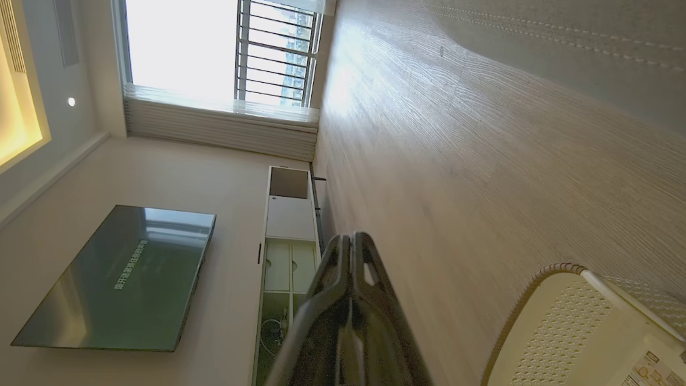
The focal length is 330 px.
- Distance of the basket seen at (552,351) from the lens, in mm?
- 465 millimetres
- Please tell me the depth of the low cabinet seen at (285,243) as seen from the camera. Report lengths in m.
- 2.035 metres
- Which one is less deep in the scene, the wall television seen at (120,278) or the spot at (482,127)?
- the spot at (482,127)
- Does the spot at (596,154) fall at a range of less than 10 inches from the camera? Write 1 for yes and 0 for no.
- 0
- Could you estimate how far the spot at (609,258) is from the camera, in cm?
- 48.3 centimetres
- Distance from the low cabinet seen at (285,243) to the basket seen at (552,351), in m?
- 1.696 metres
